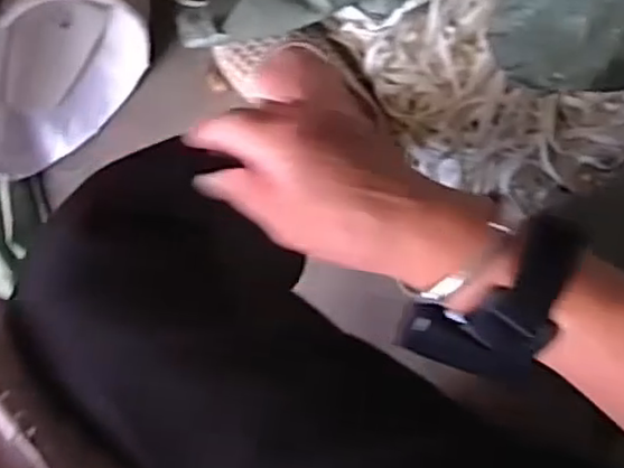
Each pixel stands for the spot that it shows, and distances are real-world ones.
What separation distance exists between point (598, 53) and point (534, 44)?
0.07 m

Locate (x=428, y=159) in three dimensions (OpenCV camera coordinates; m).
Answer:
(0.107, -0.070, 0.706)

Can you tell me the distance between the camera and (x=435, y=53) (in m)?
0.68

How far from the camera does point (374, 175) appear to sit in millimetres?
342

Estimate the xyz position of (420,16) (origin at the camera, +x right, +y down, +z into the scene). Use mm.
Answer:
(100, -204, 707)

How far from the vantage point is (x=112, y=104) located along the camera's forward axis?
0.80 metres

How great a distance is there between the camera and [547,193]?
72.7cm

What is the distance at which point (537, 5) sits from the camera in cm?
53.4

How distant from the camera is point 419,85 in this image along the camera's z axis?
702mm

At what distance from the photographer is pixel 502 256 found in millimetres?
327

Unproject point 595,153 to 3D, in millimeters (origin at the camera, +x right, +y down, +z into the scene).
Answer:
(255, -72, 695)

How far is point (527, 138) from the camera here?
695 millimetres

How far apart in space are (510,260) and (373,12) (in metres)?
0.47

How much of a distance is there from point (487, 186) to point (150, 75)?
1.202ft

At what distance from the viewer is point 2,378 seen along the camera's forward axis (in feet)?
1.16
